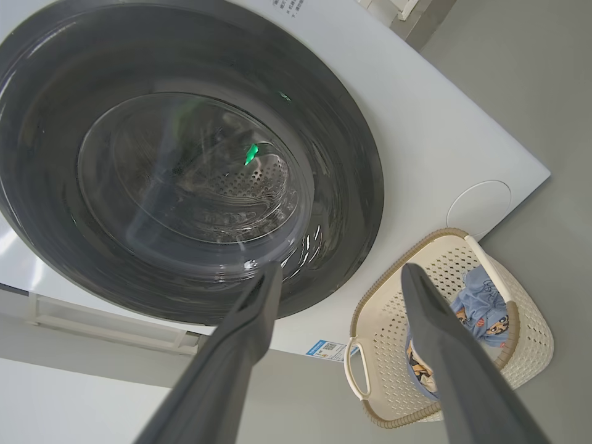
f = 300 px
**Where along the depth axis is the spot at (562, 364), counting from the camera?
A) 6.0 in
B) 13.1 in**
B) 13.1 in

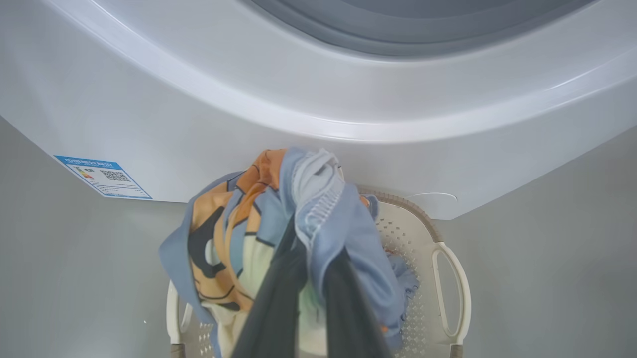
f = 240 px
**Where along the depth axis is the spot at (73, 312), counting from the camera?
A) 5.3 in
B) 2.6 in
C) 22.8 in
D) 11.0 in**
D) 11.0 in

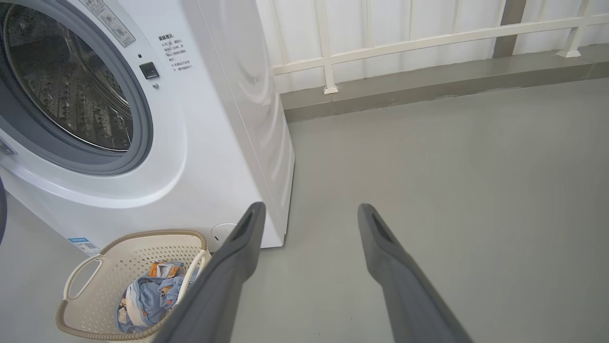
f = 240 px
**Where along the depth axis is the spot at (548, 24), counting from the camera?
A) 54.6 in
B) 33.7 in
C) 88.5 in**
B) 33.7 in

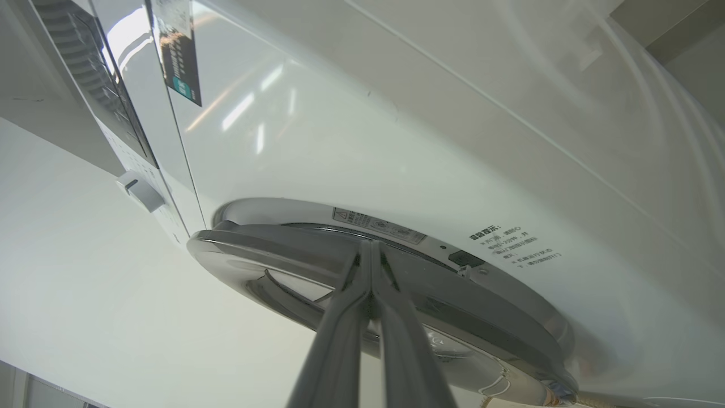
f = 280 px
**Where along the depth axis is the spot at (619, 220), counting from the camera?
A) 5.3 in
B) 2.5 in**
A) 5.3 in

